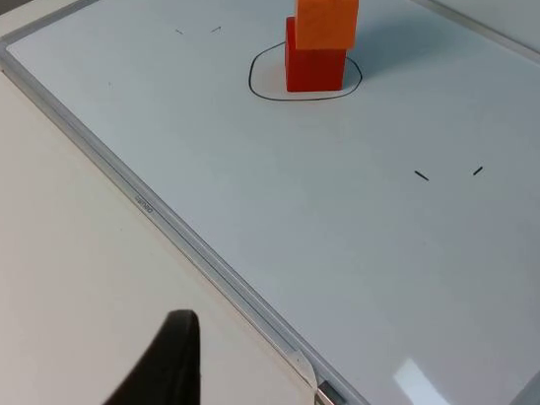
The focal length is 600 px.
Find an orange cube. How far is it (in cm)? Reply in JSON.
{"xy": [326, 13], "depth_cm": 49.7}
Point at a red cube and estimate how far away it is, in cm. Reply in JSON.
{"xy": [313, 70], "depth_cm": 54.7}
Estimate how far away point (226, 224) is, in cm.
47.7
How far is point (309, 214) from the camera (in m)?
0.477
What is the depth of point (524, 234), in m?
0.454
